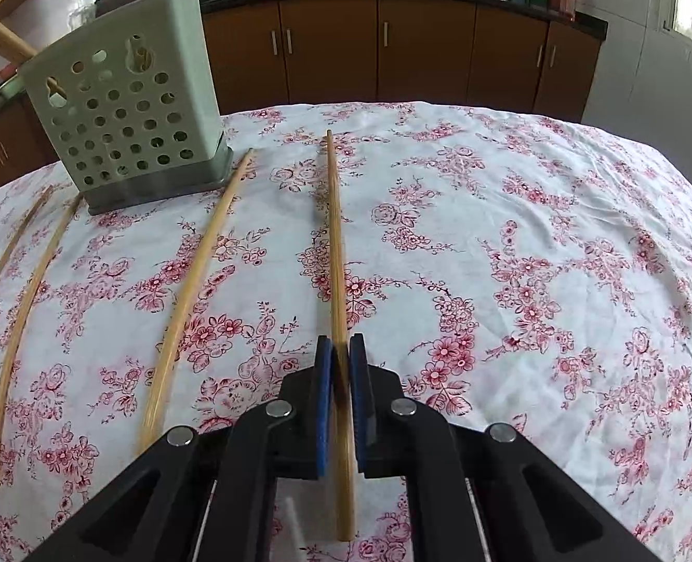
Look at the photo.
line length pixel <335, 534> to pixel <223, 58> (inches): 54.3
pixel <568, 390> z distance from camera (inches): 4.3
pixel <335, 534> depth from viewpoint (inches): 3.3
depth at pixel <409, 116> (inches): 10.5
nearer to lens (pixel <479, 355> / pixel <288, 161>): pixel <479, 355>
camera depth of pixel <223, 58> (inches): 37.9
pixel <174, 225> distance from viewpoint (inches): 7.1
